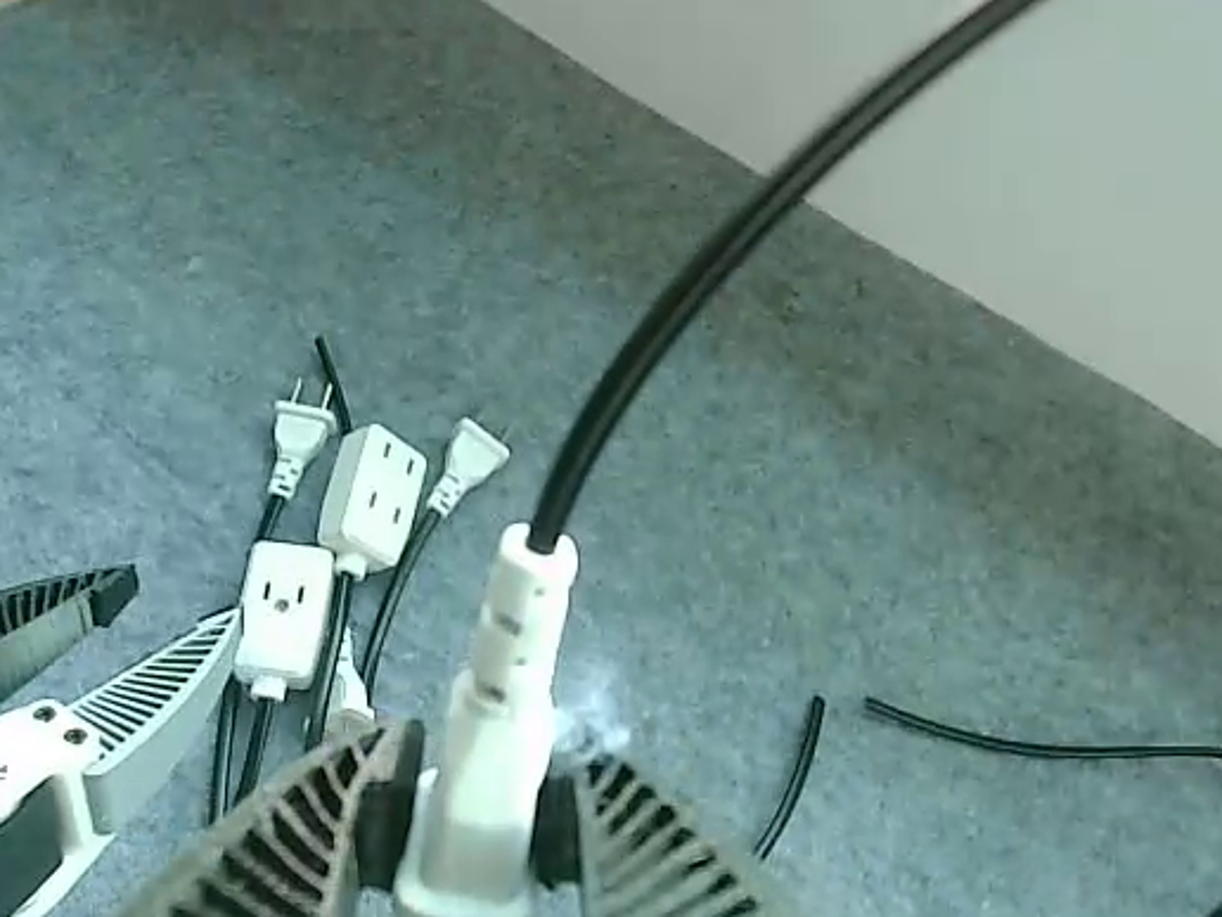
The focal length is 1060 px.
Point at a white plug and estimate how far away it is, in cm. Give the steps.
Pixel: (375, 486)
Edge pixels: (327, 488), (413, 516)
Apparent size = √((413 − 327)² + (516 − 488)²) = 90 px
Actual size ≈ 3.3 cm
Depth = focal length × actual size / apparent size = 1060 × 3.3 / 90 = 38.9 cm
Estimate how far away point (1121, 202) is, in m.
0.409
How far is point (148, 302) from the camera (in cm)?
45.7
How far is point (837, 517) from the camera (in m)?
0.435
